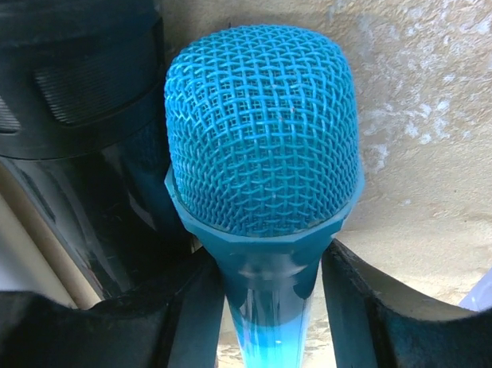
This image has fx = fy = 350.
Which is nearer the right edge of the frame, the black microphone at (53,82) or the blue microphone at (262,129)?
the blue microphone
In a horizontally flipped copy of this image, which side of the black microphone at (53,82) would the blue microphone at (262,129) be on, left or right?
left
